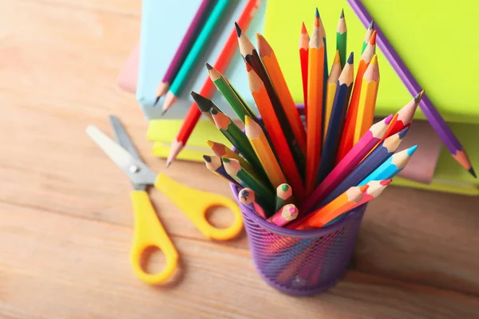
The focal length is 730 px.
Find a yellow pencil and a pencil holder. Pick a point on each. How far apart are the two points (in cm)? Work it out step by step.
Yellow pencil: pixel (331, 91), depth ≈ 42.3 cm
Pencil holder: pixel (301, 251), depth ≈ 47.6 cm
Offset across the image ≈ 10.1 cm
Depth offset = 47.6 − 42.3 = 5.3 cm
Total distance = √(offset across the image² + depth offset²) = √(10.1² + 5.3²) = 11.4 cm
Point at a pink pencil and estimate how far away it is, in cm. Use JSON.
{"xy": [347, 163], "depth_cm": 41.3}
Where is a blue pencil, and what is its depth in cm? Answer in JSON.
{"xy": [337, 120], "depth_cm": 42.3}
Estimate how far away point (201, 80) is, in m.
0.542
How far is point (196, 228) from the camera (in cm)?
57.3
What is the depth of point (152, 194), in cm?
59.0
